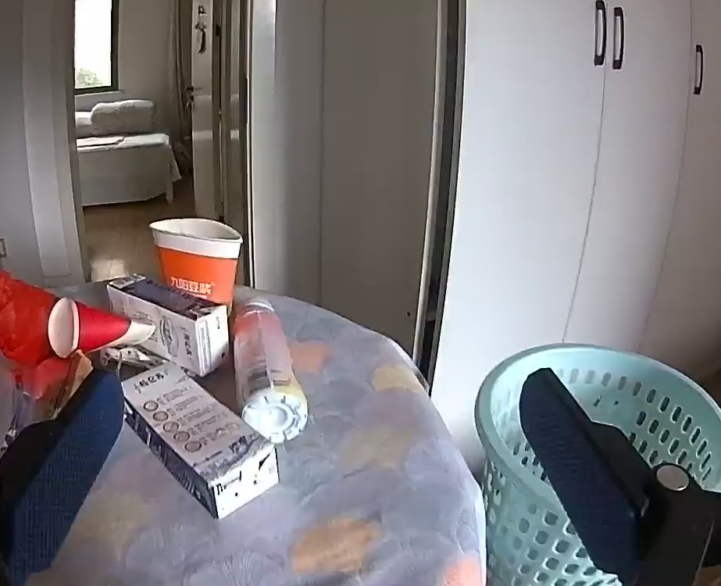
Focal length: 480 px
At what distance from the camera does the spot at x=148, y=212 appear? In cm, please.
341.5
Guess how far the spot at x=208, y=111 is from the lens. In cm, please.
251.3
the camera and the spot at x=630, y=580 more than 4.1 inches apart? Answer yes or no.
No
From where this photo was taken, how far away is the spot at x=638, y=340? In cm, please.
116.0
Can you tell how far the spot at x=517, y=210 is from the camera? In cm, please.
77.1
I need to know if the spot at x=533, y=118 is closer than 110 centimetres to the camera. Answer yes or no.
Yes
